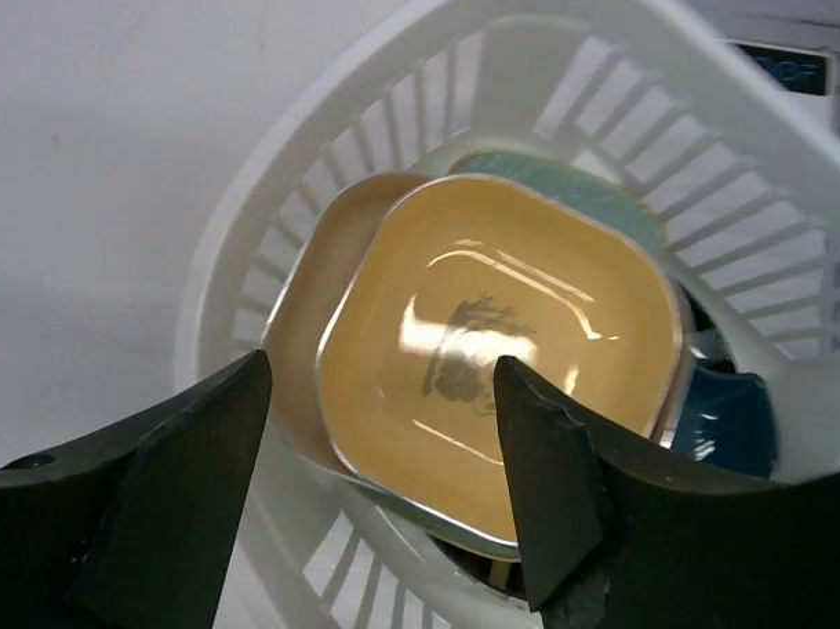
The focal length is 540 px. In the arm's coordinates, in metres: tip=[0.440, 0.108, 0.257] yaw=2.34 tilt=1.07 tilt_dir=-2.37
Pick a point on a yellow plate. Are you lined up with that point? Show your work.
Yellow plate: pixel (448, 392)
Going straight down, the gripper lands at: (392, 381)
Error right in the picture ~ 0.026 m
Error up in the picture ~ -0.005 m
Picture right, in the arm's axes = (cos(yaw), sin(yaw)) = (cos(2.34), sin(2.34)) = (-0.696, 0.718)
Picture up, in the arm's axes = (-sin(yaw), cos(yaw)) = (-0.718, -0.696)
Move = error right * picture right + error up * picture up = 0.026 * (-0.696, 0.718) + (-0.005) * (-0.718, -0.696) = (-0.015, 0.022) m
Goal = tip + move = (0.440, 0.108) + (-0.015, 0.022) = (0.425, 0.130) m
Length of the move = sqrt((-0.015)**2 + 0.022**2) = 0.027 m
Lined up (within 0.02 m)? 0.027 >= 0.02, so no
